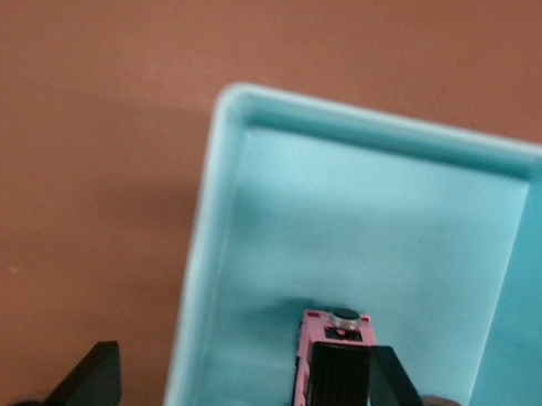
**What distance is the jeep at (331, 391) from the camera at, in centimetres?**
In this image, the depth of the jeep at (331, 391) is roughly 28cm.

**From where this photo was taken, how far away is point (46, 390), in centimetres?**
Relative to the camera, point (46, 390) sits at a depth of 34cm.

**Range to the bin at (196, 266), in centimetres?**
The bin at (196, 266) has a depth from the camera of 25cm.

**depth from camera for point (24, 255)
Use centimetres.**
Point (24, 255) has a depth from the camera of 32cm.

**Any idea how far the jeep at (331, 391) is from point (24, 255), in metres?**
The Euclidean distance from the jeep at (331, 391) to point (24, 255) measures 0.24m.

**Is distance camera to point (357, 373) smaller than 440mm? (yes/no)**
Yes

